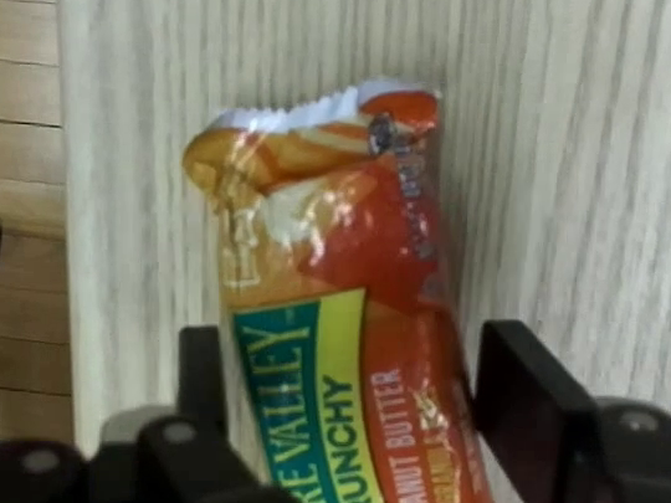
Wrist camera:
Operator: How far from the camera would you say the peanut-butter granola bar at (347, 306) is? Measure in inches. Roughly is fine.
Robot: about 6 inches
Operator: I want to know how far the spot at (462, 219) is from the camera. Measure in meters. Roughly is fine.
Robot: about 0.18 meters
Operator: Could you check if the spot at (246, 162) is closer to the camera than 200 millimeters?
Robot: yes
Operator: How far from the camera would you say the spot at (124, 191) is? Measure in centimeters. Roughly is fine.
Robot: about 18 centimeters
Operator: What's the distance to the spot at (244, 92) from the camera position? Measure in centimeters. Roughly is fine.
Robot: about 18 centimeters
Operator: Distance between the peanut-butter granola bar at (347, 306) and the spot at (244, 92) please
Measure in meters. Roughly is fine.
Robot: about 0.05 meters
